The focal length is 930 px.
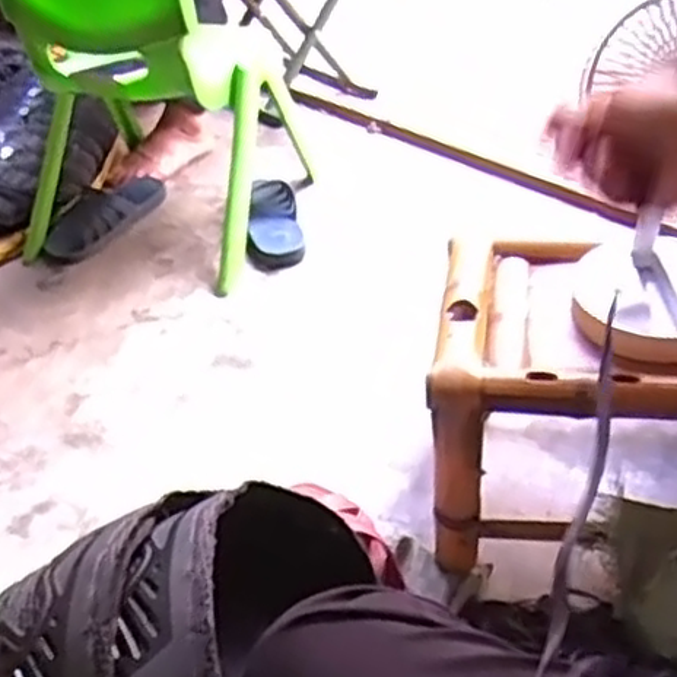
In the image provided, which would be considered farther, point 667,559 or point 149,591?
point 667,559

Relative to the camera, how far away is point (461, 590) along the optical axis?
0.961m

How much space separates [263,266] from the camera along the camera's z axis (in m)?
1.462

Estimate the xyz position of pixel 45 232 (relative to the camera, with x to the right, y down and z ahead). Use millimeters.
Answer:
(-479, -174, 1558)

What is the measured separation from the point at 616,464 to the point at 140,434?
23.43 inches

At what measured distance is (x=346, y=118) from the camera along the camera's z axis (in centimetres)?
181.7

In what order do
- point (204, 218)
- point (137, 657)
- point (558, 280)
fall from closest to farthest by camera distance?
point (137, 657), point (558, 280), point (204, 218)

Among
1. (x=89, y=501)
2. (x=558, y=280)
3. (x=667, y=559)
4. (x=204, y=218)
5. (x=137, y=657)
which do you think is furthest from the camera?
(x=204, y=218)

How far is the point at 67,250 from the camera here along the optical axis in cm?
153.5

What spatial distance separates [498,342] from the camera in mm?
902

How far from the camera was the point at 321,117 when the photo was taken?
176.0 centimetres

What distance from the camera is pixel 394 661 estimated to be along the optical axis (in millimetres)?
405

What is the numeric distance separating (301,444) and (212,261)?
0.454m

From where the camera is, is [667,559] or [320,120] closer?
[667,559]

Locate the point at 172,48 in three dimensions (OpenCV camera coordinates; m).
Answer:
(-0.226, -0.397, 1.291)

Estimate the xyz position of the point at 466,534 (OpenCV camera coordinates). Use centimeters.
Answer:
(13.0, 20.0, 94.7)

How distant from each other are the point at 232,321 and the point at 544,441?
533mm

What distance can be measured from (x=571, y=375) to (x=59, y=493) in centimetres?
63.7

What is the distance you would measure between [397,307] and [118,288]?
0.454 m

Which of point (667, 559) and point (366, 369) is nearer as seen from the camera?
point (667, 559)

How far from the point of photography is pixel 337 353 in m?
1.361

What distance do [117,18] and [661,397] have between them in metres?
0.892

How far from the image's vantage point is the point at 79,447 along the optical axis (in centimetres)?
119.7
